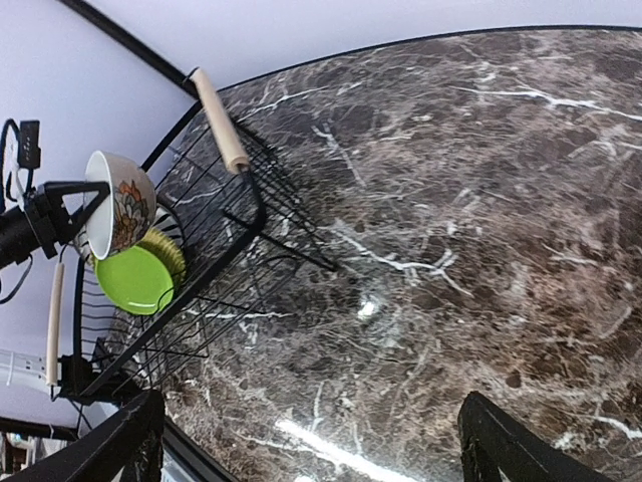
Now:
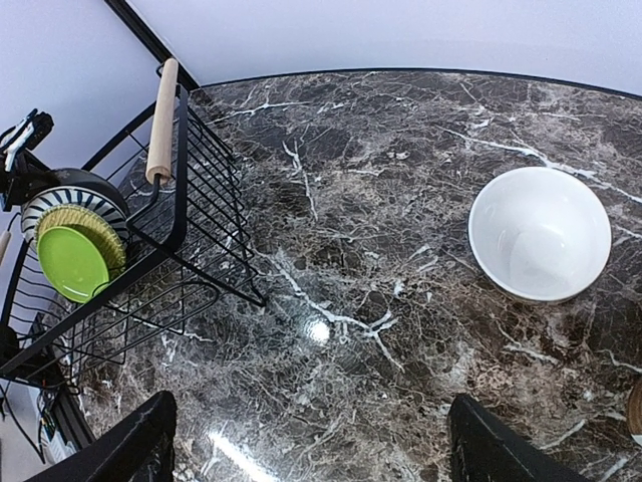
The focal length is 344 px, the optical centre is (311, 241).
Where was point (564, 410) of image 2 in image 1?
[612, 302]
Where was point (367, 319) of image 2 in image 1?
[431, 260]
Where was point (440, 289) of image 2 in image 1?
[487, 222]
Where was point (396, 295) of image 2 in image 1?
[451, 235]
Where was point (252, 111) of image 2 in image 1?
[273, 105]
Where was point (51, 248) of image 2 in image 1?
[110, 269]
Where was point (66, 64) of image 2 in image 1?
[79, 97]
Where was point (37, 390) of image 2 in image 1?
[115, 409]
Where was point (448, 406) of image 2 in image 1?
[516, 317]
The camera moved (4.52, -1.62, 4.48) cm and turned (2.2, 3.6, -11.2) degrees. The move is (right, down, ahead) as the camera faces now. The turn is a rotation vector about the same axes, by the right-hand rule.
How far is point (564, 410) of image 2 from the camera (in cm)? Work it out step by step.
Same point in image 1: (612, 302)
Lens distortion: too large to triangulate
Depth by eye ≈ 19.3 cm
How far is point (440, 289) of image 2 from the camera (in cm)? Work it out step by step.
Same point in image 1: (487, 222)
Lens distortion: too large to triangulate
Depth by eye ≈ 29.2 cm
